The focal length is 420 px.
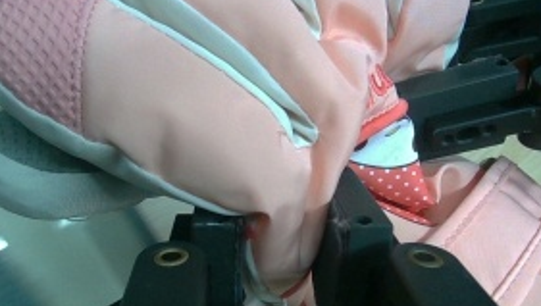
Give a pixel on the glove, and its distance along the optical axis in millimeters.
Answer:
(212, 93), 73 millimeters

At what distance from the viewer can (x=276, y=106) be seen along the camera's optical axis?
81 millimetres

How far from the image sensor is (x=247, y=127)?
0.252 ft

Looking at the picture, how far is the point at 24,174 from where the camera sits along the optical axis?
7.2cm

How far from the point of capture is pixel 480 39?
143 mm

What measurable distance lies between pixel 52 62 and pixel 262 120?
0.037 m

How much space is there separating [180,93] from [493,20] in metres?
0.114

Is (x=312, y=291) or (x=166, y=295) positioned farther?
(x=312, y=291)

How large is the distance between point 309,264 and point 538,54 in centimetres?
11.2

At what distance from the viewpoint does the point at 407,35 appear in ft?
0.328

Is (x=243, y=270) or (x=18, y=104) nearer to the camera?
(x=18, y=104)

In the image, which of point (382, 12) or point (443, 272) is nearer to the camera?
point (443, 272)

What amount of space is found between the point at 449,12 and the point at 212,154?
2.85 inches

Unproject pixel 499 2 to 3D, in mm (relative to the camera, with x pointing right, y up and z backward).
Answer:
(70, 46, -137)

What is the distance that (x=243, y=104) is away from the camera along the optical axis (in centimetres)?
7.6

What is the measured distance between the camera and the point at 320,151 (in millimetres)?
87

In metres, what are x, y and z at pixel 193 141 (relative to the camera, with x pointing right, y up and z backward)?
(-0.014, 0.002, -0.073)

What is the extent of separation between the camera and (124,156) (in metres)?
0.072
